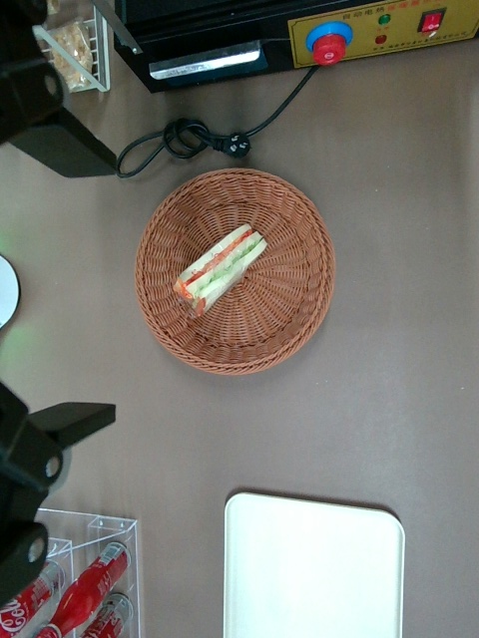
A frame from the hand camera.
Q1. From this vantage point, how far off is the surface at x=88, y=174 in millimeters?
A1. 152

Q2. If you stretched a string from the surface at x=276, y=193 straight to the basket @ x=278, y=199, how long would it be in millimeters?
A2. 10

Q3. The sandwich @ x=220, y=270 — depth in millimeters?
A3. 509

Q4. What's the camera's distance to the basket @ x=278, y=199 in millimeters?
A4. 547

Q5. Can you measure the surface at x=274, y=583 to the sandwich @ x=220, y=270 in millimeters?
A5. 490

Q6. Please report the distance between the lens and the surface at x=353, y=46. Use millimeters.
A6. 505

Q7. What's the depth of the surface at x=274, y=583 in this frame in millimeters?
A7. 598

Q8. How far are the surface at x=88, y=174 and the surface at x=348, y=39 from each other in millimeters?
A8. 491

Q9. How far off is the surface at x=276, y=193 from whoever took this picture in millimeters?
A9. 540

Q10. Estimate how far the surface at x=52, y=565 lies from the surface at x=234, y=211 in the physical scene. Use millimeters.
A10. 669

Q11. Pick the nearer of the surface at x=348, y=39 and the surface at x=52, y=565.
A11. surface at x=348, y=39

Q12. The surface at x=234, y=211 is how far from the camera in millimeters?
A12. 585

